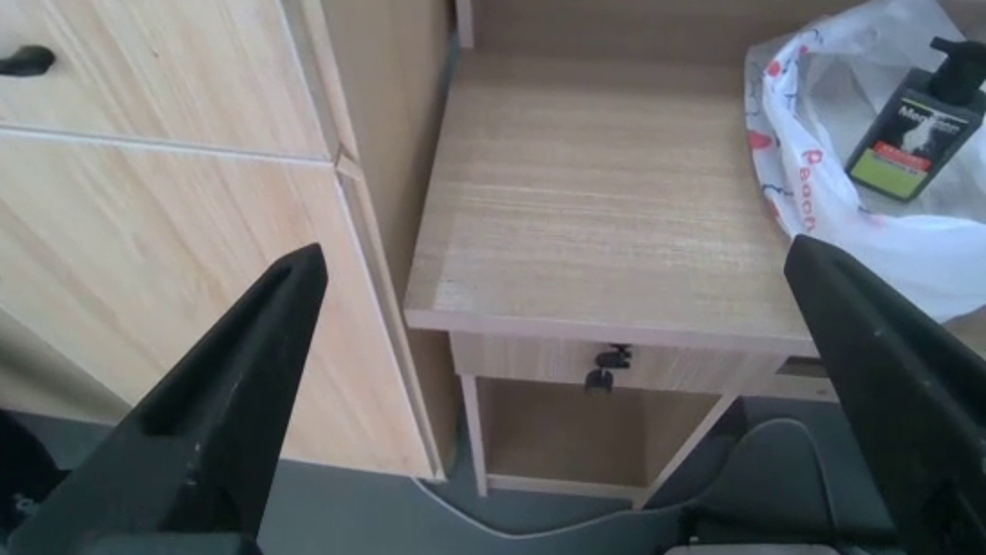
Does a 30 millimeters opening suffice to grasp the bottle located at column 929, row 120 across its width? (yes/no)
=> no
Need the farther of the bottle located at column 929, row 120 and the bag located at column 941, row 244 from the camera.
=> bottle
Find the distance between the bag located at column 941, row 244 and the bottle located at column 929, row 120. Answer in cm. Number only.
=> 13.5
